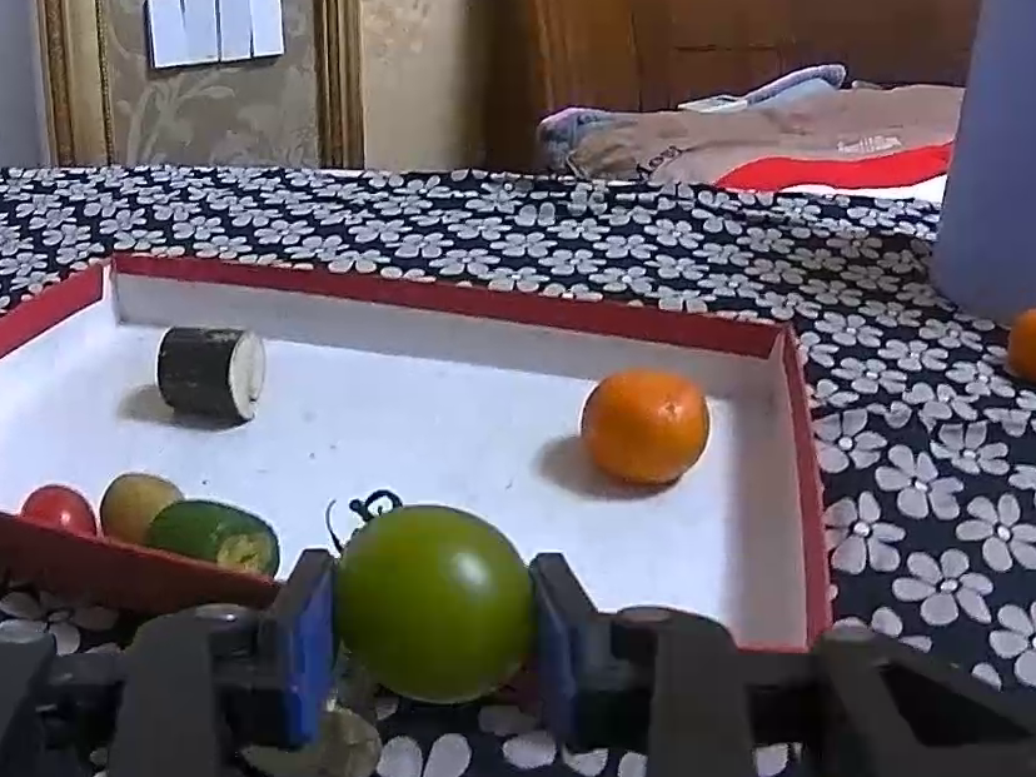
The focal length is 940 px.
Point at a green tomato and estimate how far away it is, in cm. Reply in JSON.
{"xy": [437, 598], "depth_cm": 12.6}
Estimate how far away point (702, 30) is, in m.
1.435
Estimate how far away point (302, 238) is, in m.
0.588
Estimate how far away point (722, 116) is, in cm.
128.2
